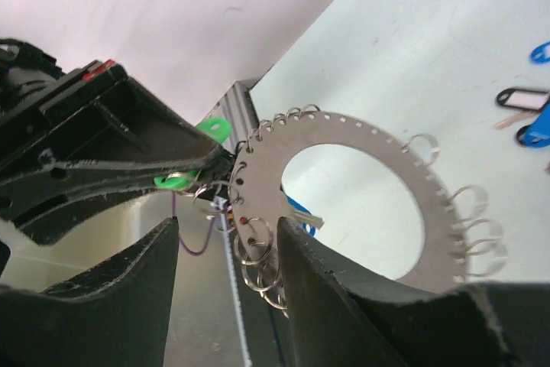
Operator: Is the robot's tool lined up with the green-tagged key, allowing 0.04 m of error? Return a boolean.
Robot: True
